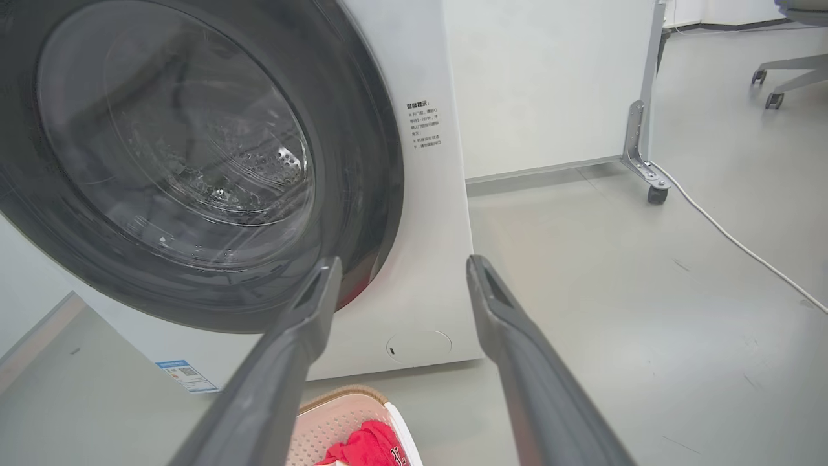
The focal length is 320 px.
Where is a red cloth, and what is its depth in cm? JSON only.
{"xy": [372, 448], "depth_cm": 43.2}
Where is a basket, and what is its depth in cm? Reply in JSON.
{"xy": [332, 416], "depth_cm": 46.0}
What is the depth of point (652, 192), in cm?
89.0
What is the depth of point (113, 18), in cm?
28.2
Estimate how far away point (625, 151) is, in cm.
98.7
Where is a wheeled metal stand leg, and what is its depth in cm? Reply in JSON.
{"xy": [642, 167], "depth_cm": 96.1}
